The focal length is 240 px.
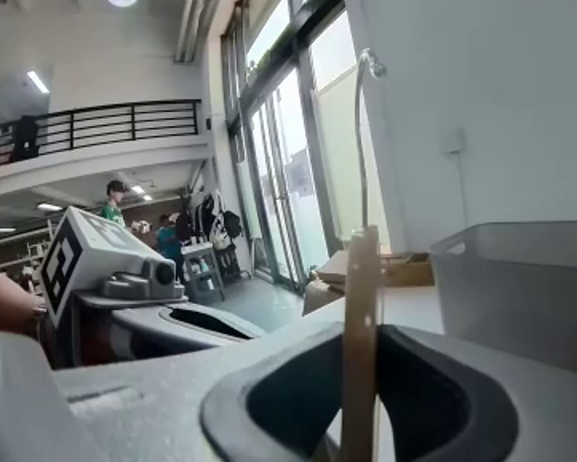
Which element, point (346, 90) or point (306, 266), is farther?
point (306, 266)

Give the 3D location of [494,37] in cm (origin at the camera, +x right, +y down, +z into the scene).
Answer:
(60.8, -62.2, 42.4)

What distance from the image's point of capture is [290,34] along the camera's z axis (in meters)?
1.909

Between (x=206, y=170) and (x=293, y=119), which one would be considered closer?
(x=293, y=119)

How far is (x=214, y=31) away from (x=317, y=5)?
379.9cm

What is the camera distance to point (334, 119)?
1746mm

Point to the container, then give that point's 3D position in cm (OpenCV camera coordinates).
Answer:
(542, 285), at (33.2, 8.9, 20.7)

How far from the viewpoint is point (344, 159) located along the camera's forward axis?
5.780 feet

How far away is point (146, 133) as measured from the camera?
483.8cm

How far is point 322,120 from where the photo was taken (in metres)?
1.912

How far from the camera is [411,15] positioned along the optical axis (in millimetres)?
657

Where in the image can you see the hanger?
(363, 323)

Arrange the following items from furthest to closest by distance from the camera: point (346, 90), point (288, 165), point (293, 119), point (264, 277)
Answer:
point (264, 277) → point (288, 165) → point (293, 119) → point (346, 90)

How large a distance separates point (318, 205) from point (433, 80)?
147.0 centimetres

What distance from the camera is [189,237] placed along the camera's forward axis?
4.263 m

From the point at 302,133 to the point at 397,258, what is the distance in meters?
1.717

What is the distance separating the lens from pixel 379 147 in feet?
3.218

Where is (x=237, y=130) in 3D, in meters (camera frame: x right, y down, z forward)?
(-0.928, -1.673, 4.006)

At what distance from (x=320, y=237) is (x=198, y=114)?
4.619m
